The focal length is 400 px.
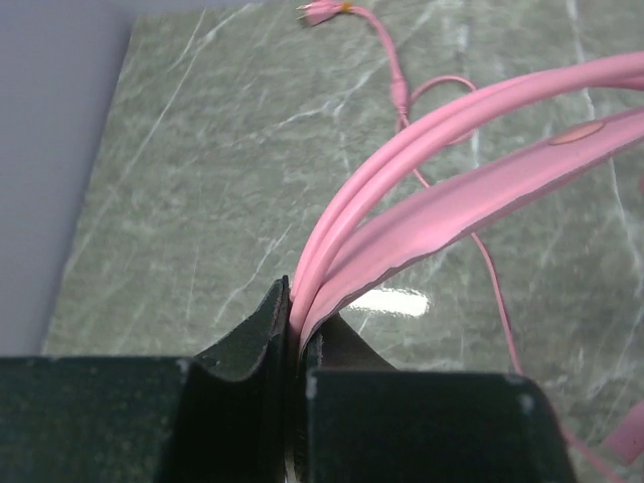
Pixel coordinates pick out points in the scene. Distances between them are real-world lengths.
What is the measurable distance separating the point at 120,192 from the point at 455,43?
422 millimetres

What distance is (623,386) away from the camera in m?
0.296

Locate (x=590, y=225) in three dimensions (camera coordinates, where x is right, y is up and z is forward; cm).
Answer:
(22.6, 1.5, 32.8)

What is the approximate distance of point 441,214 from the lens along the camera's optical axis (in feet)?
0.294

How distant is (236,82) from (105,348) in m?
0.347

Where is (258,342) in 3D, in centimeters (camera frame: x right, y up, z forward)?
(-1.4, -2.2, 8.8)

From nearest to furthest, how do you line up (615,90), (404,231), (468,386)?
1. (468,386)
2. (404,231)
3. (615,90)

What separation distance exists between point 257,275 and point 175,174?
0.554 ft

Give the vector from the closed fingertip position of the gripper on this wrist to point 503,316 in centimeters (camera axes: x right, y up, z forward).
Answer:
(16.1, -4.4, 18.2)

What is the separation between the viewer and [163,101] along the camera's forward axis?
50.2 cm

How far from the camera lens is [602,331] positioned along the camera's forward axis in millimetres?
308

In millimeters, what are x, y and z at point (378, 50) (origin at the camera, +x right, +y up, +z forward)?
(63, 210, 426)

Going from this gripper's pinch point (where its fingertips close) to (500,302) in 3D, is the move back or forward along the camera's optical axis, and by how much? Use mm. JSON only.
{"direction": "forward", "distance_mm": 185}

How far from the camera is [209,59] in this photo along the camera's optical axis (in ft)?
1.623

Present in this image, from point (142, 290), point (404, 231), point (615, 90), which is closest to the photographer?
point (404, 231)

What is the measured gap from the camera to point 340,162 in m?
0.408

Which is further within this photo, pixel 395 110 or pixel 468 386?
pixel 395 110

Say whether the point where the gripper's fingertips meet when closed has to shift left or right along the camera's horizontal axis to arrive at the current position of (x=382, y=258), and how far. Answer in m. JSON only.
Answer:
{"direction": "right", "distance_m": 0.020}

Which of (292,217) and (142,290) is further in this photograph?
(142,290)

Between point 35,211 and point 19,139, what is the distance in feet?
0.272

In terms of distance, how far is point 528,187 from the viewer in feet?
0.269

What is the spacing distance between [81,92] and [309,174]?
33.5 centimetres

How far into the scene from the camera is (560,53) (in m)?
0.367

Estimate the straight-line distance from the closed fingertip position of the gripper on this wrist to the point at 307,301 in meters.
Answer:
0.050

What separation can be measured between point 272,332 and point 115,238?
44.8 centimetres

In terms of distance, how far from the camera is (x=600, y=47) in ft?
1.175
